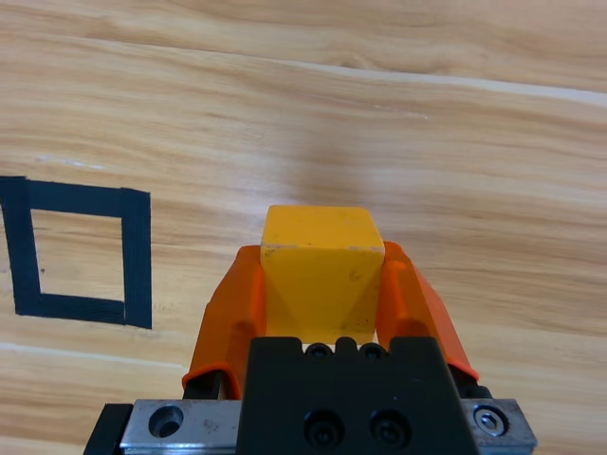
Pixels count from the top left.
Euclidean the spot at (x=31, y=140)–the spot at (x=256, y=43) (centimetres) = 15.5
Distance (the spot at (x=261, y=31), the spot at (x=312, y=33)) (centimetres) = 2.9
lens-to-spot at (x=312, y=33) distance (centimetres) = 20.9
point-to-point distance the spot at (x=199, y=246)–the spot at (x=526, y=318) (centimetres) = 23.2
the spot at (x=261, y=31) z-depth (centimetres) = 21.0
